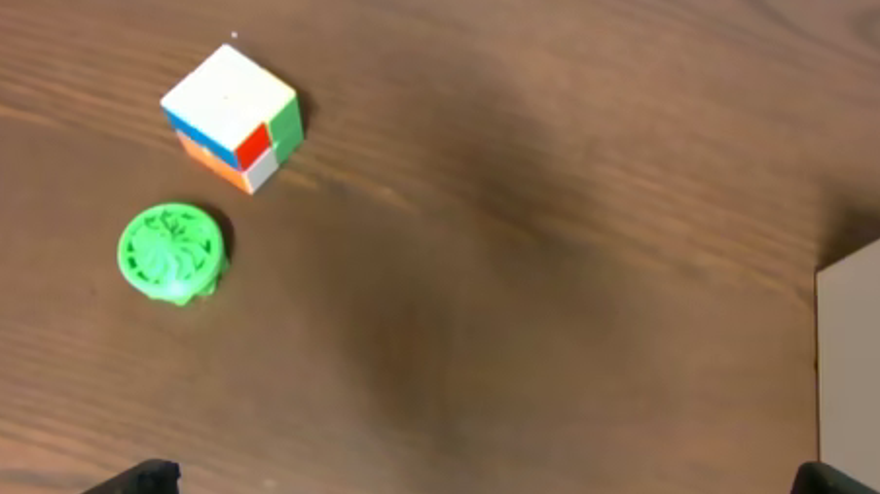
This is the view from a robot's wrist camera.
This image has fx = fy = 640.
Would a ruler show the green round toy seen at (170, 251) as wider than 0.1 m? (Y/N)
N

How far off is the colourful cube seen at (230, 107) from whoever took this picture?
0.333 m

